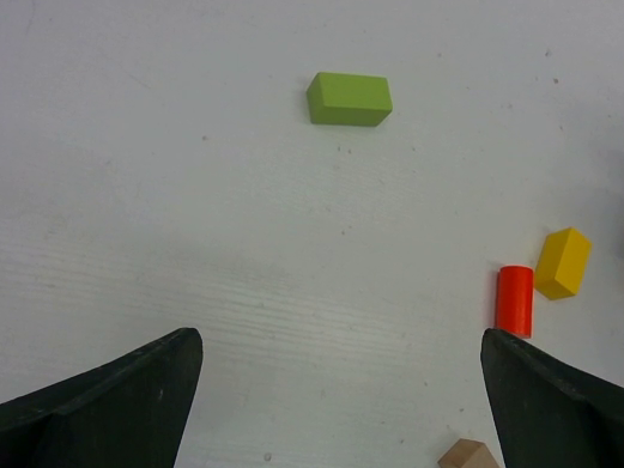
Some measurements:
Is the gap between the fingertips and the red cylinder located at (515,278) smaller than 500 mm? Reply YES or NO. YES
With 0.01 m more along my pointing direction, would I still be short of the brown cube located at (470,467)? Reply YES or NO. YES
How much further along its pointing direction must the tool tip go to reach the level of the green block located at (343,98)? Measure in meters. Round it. 0.20 m in the pointing direction.
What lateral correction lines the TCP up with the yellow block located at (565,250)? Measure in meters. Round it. From here, 0.16 m to the right.
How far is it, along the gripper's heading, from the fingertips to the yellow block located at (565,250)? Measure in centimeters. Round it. Something like 17 cm.
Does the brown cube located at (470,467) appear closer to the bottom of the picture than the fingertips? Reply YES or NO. YES.
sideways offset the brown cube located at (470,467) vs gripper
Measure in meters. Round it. My estimate is 0.07 m to the right.
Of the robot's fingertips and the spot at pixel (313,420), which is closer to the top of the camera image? The robot's fingertips are nearer the top of the camera image than the spot at pixel (313,420).
